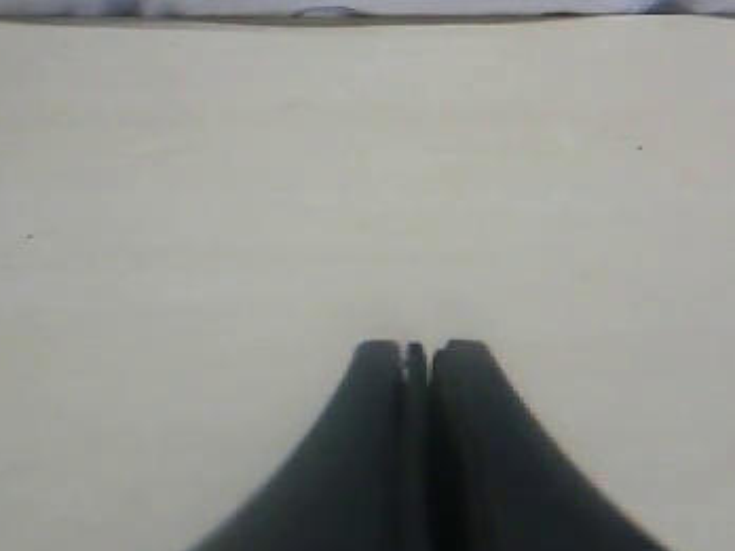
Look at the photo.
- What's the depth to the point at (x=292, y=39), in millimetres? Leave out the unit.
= 654
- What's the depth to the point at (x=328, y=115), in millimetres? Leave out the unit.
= 574
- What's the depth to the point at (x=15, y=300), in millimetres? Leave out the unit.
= 441
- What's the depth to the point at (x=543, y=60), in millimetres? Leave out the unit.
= 635
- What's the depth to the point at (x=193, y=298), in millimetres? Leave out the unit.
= 442
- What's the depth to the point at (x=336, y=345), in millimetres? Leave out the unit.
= 418
